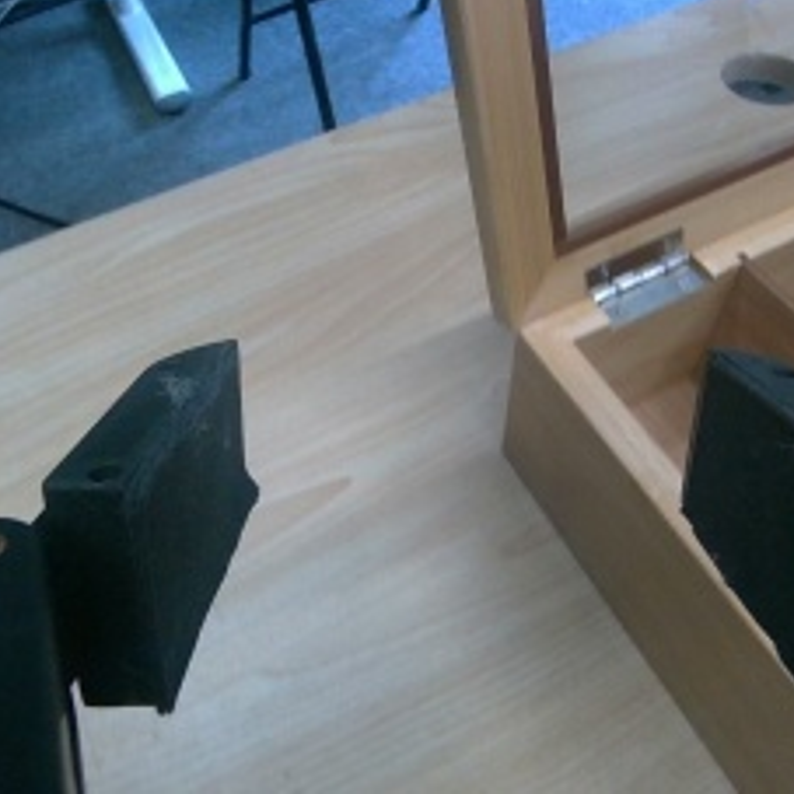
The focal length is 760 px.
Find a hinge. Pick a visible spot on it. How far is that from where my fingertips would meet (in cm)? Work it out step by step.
Where the fingertips would meet: at (463, 425), depth ≈ 11.4 cm
Hinge: at (641, 278), depth ≈ 24.1 cm
Ahead = object depth − fingertip depth = 24.1 − 11.4 = 12.7 cm
Right of the fingertips ≈ 6.7 cm
Down from the fingertips ≈ -3.8 cm
Straight-line distance = √(ahead² + right² + down²) = √(12.7² + 6.7² + (-3.8)²) = 14.9 cm
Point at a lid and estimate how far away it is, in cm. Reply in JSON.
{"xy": [662, 131], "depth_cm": 23.6}
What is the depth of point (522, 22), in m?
0.19
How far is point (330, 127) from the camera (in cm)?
119.1
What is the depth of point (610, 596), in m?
0.25
